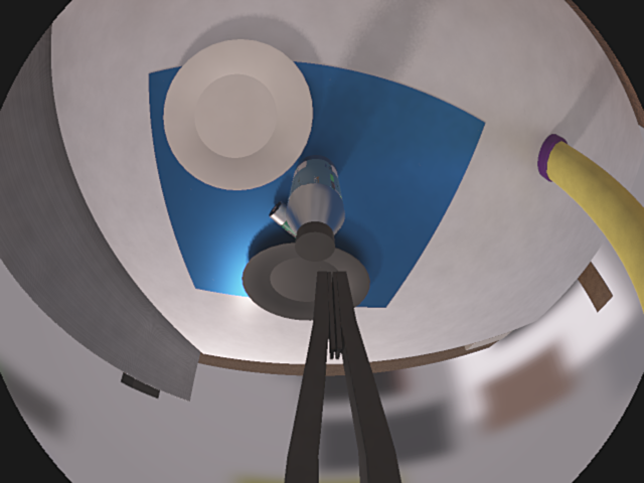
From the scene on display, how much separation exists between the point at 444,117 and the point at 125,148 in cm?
44.5

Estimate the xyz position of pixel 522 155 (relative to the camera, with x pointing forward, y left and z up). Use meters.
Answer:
(0.221, -0.324, 0.139)

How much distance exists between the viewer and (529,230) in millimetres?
326

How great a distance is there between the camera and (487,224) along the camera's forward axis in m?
0.316

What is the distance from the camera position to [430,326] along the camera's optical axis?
57.4cm

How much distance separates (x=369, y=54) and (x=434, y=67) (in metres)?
0.077

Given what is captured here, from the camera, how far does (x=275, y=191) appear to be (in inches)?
10.85

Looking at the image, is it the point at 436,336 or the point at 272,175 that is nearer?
the point at 272,175

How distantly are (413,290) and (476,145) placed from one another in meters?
0.318

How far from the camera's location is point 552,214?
293 millimetres

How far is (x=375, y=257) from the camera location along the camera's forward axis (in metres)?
0.360

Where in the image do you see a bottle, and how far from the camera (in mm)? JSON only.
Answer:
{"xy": [315, 207], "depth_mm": 168}

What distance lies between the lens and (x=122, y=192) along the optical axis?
0.832 ft

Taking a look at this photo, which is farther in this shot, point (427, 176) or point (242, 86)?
point (427, 176)

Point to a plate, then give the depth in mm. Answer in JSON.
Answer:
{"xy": [237, 114], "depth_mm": 201}

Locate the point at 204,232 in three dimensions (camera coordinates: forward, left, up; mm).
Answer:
(318, 192, 14)

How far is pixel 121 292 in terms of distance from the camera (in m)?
0.378

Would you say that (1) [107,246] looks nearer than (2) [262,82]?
No

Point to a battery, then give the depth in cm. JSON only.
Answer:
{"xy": [280, 216], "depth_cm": 27.2}

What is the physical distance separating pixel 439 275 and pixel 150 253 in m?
0.605
